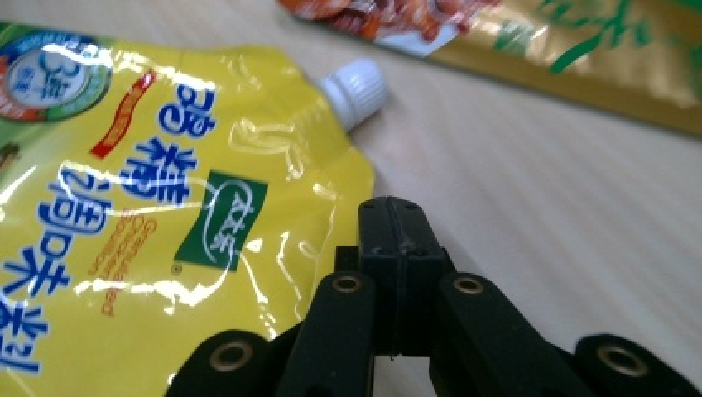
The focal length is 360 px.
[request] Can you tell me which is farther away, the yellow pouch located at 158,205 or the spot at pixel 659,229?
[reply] spot at pixel 659,229
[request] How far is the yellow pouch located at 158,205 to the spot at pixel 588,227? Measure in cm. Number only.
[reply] 13.3
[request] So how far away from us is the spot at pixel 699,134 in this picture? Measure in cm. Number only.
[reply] 13.1
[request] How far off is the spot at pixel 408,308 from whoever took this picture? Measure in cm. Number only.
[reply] 7.4
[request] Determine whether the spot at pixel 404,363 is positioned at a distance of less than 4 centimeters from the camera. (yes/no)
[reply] no
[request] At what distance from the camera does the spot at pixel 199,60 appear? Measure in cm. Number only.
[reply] 10.5
